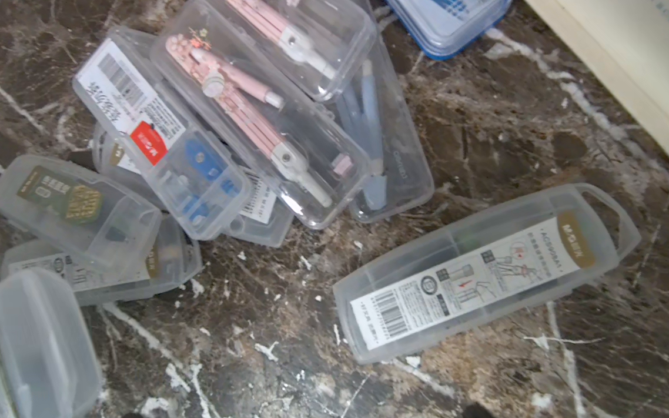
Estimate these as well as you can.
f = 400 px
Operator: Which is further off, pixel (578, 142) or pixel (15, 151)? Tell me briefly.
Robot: Pixel (15, 151) sits farther back.
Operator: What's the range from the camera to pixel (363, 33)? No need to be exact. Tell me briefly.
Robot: Roughly 19cm from the viewpoint.
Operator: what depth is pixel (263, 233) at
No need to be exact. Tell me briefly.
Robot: Approximately 21cm.
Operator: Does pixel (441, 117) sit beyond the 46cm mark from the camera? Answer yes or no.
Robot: no
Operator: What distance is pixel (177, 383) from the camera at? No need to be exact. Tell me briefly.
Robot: I'd estimate 23cm.
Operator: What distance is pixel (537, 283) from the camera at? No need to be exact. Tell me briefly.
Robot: Maybe 19cm.
